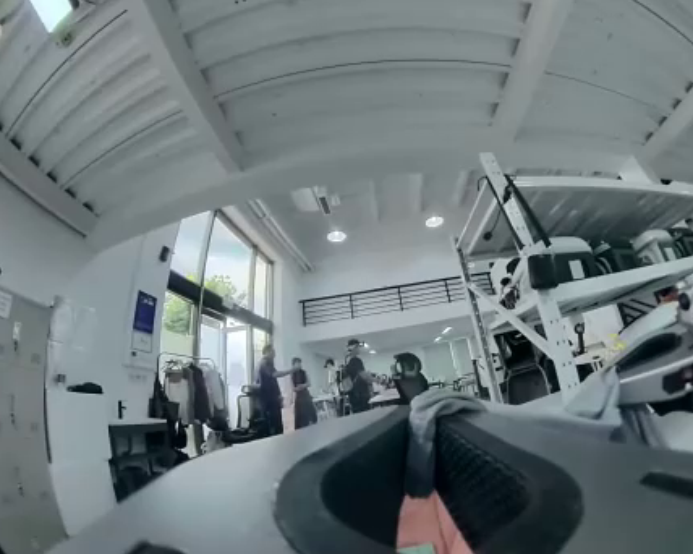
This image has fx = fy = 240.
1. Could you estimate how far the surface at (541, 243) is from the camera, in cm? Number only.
55.7
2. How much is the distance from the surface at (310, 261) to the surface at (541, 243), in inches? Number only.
302.3
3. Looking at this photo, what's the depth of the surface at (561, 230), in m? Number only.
0.915
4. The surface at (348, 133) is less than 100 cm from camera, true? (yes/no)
no
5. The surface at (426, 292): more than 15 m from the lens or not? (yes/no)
no
